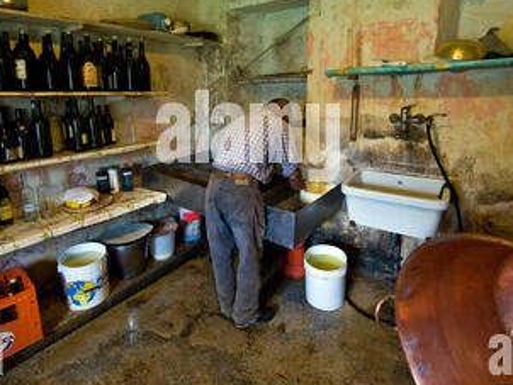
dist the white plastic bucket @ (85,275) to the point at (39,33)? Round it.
approx 1.2 meters
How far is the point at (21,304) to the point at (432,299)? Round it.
It's about 1.6 meters.
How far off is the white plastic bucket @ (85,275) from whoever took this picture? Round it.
1.7 meters or so.
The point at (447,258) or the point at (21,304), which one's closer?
It looks like the point at (447,258) is nearer.
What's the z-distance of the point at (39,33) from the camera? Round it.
1.8 meters.
